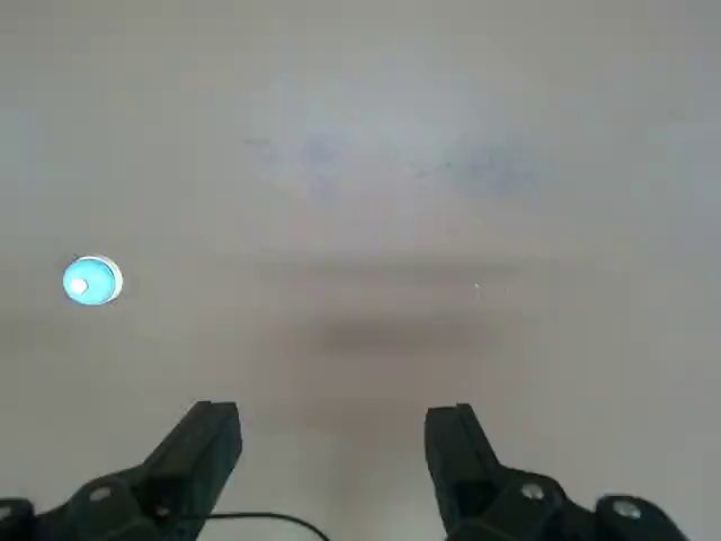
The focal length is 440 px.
### what is distance of the bell @ (92, 281) to the camera
around 21.0 inches

### I want to know how far the surface at (331, 233) is from the camera.
around 21.6 inches

### Could you work out the distance between the surface at (331, 233) and the bell @ (92, 281)?
around 11.8 inches

### Distance of the surface at (576, 469) relative to the surface at (514, 152)?
around 17.7 inches

### What is the distance between the camera and the surface at (542, 177)?
around 20.9 inches

### Are the camera and the surface at (657, 308) separated by more than 11 inches?
yes

### What's the camera depth reading for the surface at (514, 152)?
around 20.7 inches

